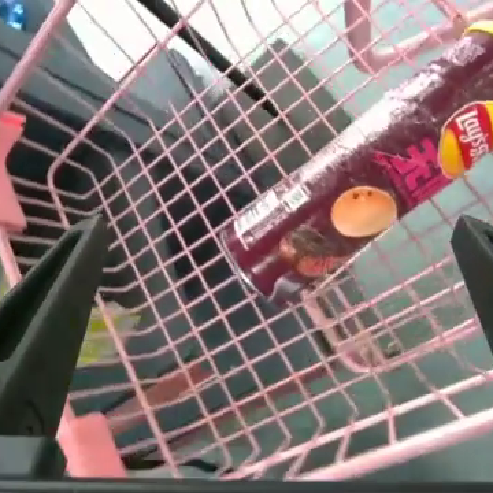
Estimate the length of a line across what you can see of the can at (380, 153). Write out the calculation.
True size ≈ 6.6 cm
Endpoints: (355, 120), (418, 204)
Size in the image = √((418 − 355)² + (204 − 120)²) = 105 px
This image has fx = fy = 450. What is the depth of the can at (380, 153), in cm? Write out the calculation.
Depth = focal length × true size / size in the image = 450 × 6.6 / 105 = 28.3 cm
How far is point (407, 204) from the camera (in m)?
0.281
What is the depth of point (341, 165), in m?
0.277
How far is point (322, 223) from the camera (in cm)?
27.8
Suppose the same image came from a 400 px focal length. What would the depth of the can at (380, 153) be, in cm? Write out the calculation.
Depth = focal length × true size / size in the image = 400 × 6.6 / 105 = 25.1 cm
